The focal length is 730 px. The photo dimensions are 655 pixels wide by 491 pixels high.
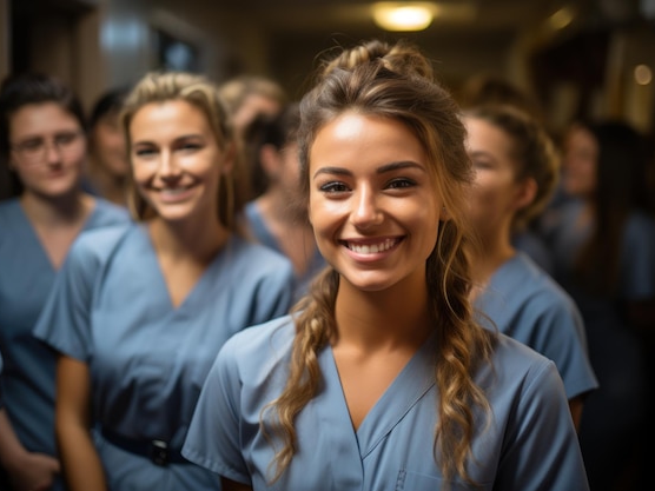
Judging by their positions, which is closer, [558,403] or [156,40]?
[558,403]

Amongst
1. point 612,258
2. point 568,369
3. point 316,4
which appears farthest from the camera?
point 316,4

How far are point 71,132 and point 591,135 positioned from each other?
2.00 m

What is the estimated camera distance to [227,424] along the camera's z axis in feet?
3.78

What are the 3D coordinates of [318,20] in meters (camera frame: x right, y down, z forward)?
(-0.08, -1.95, 6.32)

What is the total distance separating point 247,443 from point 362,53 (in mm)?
625

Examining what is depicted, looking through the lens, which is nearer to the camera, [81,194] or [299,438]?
[299,438]

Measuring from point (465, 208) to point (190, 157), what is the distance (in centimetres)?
66

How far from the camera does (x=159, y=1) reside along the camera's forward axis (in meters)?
3.77

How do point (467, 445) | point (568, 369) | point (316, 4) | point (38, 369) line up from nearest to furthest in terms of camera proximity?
1. point (467, 445)
2. point (568, 369)
3. point (38, 369)
4. point (316, 4)

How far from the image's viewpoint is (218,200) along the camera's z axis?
1628 mm

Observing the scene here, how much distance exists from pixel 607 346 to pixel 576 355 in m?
1.06

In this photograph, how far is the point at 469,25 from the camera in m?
6.52

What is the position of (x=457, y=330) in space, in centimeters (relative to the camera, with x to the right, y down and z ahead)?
(20, 13, 109)

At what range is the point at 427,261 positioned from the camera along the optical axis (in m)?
1.16

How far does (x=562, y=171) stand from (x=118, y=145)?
230 cm

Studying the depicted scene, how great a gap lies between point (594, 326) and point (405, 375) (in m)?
1.52

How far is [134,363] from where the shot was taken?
4.80 feet

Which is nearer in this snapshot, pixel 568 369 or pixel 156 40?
pixel 568 369

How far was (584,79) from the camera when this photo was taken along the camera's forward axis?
519cm

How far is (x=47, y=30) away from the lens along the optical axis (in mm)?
2745

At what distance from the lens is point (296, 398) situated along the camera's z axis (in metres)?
1.09

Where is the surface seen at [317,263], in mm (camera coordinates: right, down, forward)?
(-29, 51, 2096)
